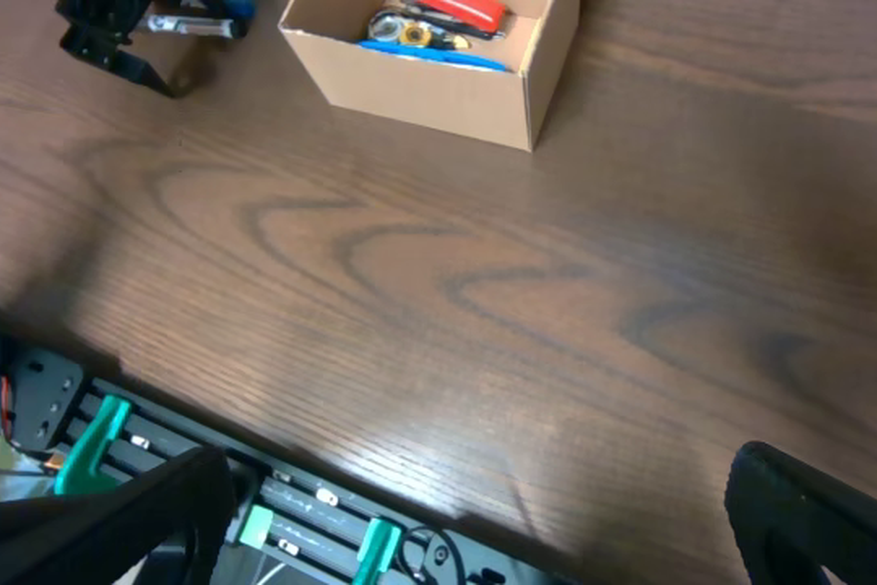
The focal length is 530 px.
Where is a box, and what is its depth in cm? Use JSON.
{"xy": [481, 104], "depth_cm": 38.9}
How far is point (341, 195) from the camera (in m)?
0.448
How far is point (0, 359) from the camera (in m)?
0.413
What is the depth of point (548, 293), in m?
0.399
